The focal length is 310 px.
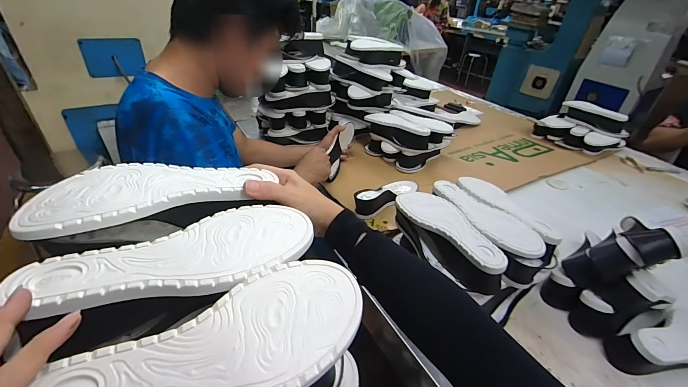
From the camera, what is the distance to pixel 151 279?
0.776 feet

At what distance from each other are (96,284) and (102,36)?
1.35m

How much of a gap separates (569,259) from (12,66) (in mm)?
2396

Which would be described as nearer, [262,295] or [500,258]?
[262,295]

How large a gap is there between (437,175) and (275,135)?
1.873 feet

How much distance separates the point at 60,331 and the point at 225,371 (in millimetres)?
99

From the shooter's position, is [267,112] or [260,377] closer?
[260,377]

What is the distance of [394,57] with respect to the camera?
3.576ft

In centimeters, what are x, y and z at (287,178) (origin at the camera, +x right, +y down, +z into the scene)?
(-6.8, -1.8, 38.0)

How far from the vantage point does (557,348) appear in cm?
53.3

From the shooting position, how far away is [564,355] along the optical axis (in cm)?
52.4

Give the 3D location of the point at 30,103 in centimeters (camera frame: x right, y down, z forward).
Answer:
(-120.0, -34.3, 118.8)

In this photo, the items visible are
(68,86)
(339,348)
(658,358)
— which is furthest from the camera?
(68,86)

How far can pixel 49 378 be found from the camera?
0.18 m

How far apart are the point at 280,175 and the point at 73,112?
1.38 metres

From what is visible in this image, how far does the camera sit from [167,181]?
31.1 cm

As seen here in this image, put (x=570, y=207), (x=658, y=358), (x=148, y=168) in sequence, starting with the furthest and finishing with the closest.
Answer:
(x=570, y=207)
(x=658, y=358)
(x=148, y=168)

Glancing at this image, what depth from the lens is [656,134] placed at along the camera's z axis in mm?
1134

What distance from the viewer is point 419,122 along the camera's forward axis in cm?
100.9

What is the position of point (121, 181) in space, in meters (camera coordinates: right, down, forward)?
(-0.214, -0.012, 0.299)

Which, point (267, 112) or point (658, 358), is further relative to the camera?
point (267, 112)

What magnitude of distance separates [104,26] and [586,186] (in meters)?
1.76

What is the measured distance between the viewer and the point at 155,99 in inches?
20.29
